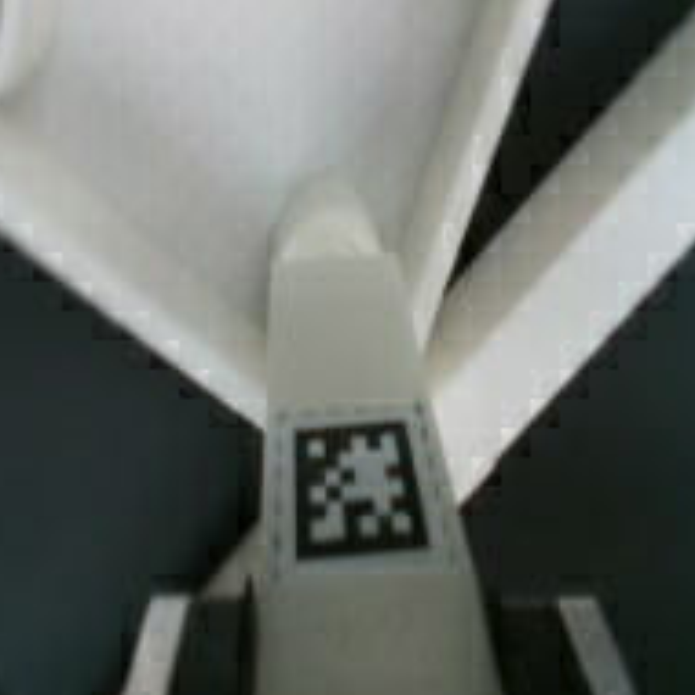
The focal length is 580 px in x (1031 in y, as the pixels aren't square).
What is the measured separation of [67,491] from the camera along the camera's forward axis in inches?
7.49

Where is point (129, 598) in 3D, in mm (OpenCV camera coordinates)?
(-76, 49, 201)

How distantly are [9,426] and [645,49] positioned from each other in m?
0.21

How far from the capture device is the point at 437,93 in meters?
0.17

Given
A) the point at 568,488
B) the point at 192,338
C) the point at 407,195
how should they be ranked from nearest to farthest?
the point at 192,338, the point at 407,195, the point at 568,488

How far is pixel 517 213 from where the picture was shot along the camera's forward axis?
0.602ft

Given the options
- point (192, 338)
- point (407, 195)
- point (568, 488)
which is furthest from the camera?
point (568, 488)

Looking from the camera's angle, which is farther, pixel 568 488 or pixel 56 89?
pixel 568 488

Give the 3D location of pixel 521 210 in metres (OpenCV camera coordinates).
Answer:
(0.054, -0.024, 0.183)

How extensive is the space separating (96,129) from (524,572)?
0.17 m

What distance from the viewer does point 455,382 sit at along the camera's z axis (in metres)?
0.17

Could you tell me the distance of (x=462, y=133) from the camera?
0.549ft

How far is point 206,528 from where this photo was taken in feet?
0.65

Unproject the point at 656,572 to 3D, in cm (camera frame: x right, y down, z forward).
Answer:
(11.6, 4.7, 22.1)

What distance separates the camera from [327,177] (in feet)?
0.57

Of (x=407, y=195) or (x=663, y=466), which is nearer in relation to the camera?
(x=407, y=195)

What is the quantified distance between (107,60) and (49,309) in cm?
4.8

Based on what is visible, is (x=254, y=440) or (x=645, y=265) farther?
(x=254, y=440)

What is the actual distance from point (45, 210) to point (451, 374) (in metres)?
0.11

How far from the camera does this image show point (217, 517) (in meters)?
0.20

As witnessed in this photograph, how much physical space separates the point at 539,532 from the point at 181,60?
0.15 m

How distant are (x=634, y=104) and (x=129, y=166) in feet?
0.49

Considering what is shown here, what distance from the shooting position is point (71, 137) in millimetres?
165
